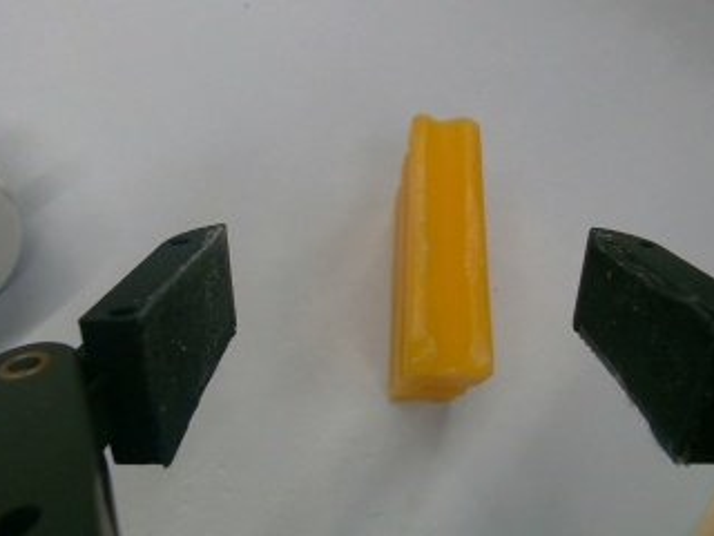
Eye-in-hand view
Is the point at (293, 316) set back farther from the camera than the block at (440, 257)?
Yep.
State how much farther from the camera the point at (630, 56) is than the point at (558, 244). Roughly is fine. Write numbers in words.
Fifty-four millimetres.
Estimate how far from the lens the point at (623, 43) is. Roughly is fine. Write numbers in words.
Three hundred twelve millimetres.
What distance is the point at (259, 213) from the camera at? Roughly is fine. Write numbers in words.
Two hundred fifty-eight millimetres.
